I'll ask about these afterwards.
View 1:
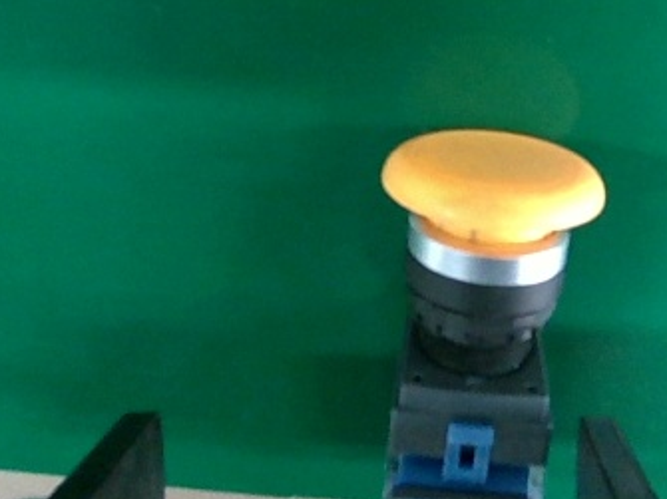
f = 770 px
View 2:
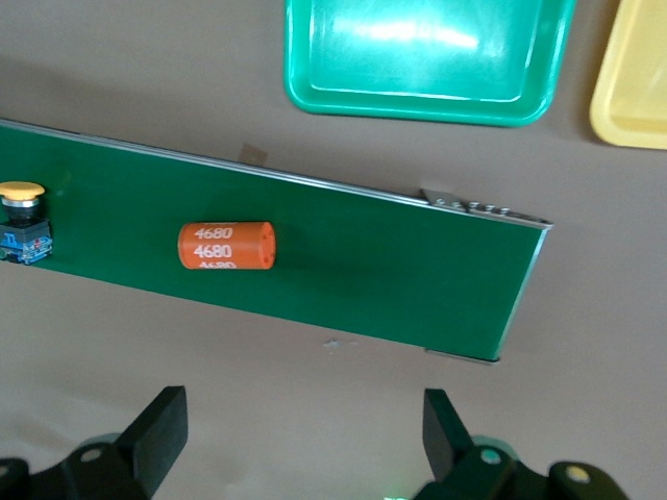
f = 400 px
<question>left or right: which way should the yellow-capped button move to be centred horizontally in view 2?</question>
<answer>Right</answer>
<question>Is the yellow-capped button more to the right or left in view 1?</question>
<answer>Right</answer>
